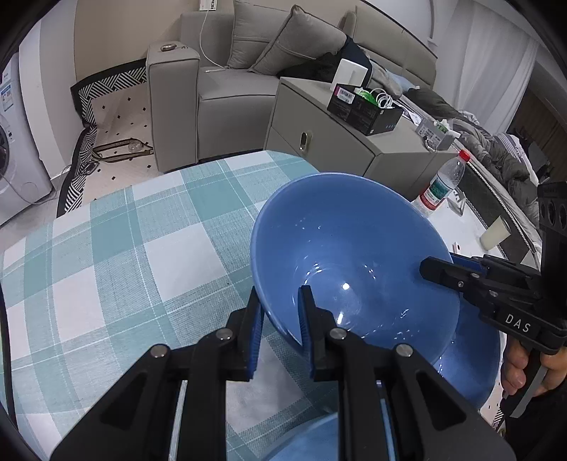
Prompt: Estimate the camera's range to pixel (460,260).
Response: From the viewpoint of this photo, pixel (460,260) is 14.8 centimeters away.

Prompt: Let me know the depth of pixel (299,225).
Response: Pixel (299,225) has a depth from the camera of 18.0 centimeters.

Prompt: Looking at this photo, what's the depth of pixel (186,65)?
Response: The photo places pixel (186,65) at a depth of 49.8 centimeters.

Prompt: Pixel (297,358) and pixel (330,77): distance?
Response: The 3D distance between pixel (297,358) and pixel (330,77) comes to 113.6 centimeters.

